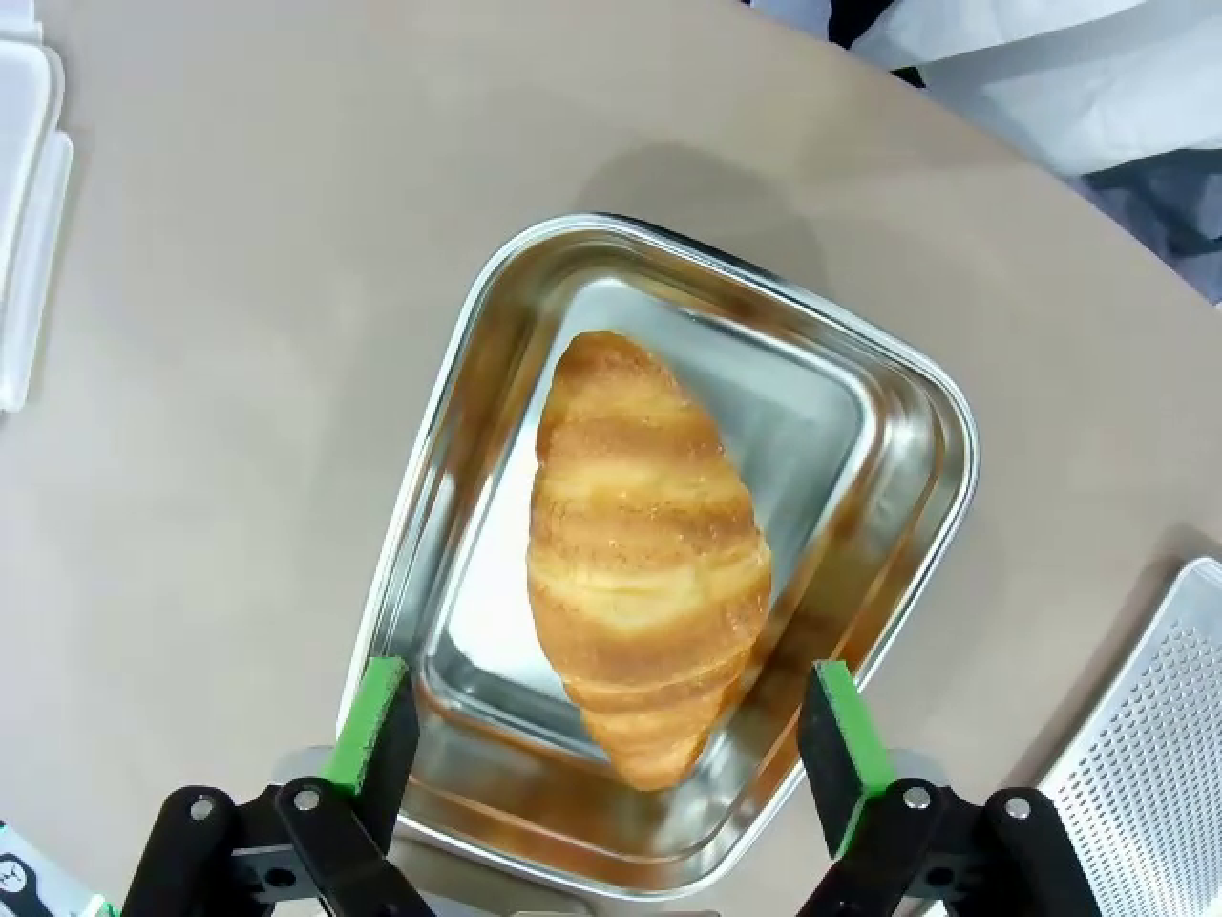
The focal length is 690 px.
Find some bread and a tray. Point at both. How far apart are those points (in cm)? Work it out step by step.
Bread: at (646, 554), depth ≈ 16.9 cm
Tray: at (846, 430), depth ≈ 19.9 cm
Offset in the image plane ≈ 7.0 cm
Depth offset = 19.9 - 16.9 = 3.0 cm
Total distance = √(offset in the image plane² + depth offset²) = √(7.0² + 3.0²) = 7.6 cm
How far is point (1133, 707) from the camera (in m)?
0.224
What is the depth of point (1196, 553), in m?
0.204
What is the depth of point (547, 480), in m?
0.180
